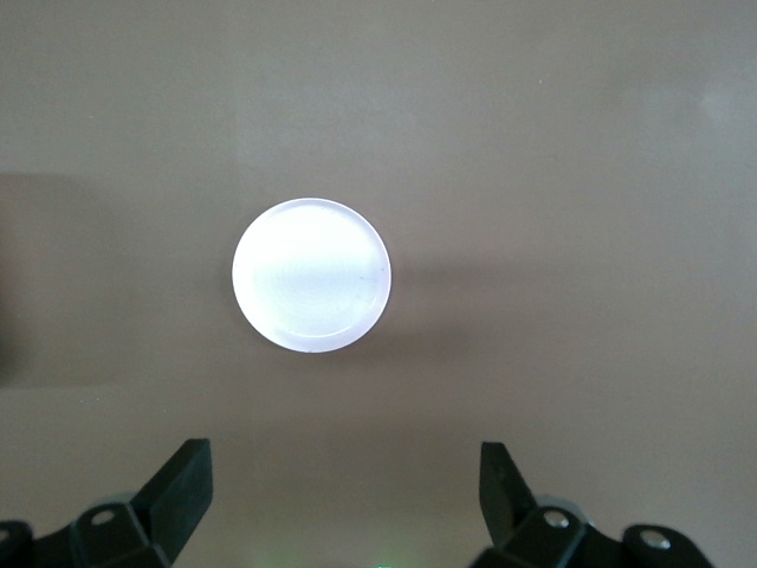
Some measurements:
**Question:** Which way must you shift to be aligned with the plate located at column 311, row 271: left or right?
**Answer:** The answer is left.

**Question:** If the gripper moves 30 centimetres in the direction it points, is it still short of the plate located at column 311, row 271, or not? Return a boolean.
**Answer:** true

